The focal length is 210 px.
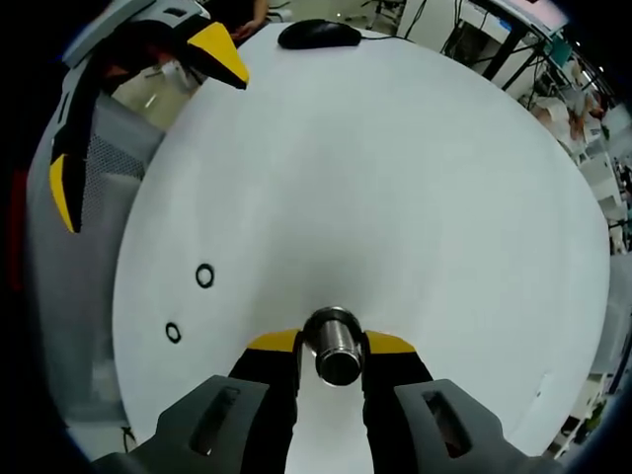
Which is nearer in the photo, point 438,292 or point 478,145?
point 438,292

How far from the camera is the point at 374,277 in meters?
0.14

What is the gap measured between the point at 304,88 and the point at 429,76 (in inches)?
6.45

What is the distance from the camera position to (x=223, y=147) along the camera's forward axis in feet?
0.53

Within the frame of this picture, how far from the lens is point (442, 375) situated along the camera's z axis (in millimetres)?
130

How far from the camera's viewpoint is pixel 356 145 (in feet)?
0.52

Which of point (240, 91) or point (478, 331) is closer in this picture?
point (478, 331)

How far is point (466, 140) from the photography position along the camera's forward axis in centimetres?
16.3

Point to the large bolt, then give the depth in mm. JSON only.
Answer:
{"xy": [337, 348], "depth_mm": 77}

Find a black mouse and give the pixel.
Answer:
(318, 34)

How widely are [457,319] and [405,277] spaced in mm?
63

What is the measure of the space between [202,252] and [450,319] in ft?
0.67

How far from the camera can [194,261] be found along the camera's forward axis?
14.4cm

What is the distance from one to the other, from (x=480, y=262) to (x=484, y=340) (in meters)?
0.07

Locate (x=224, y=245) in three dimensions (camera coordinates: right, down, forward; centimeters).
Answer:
(-7.5, 0.3, 14.6)

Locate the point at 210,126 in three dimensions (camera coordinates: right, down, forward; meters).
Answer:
(-0.113, -0.115, 0.165)

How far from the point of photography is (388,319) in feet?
0.45

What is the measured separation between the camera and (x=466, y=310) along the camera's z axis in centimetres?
13.8

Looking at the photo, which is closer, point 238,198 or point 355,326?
point 355,326
